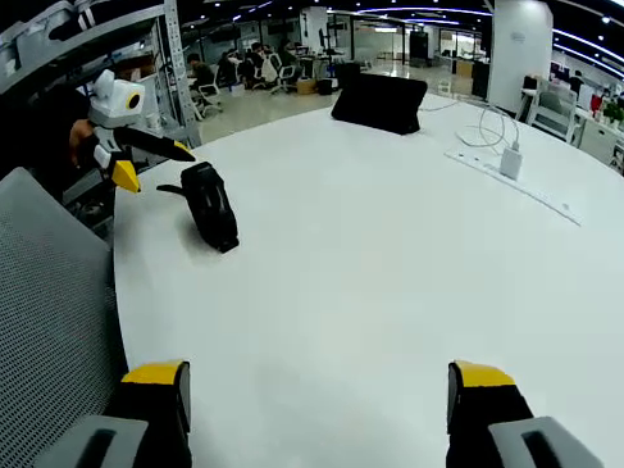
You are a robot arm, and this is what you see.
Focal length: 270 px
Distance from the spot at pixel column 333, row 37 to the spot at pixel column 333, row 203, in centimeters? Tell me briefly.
Approximately 614.4 cm.

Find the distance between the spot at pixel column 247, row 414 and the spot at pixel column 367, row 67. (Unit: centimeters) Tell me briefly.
Looks like 600.2 cm.

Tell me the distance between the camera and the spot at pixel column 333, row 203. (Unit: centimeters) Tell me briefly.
I'd estimate 35.8 cm.

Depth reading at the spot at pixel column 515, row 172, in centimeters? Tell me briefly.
It's roughly 36.9 cm from the lens.

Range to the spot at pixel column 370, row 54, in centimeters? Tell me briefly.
I'd say 494.9 cm.

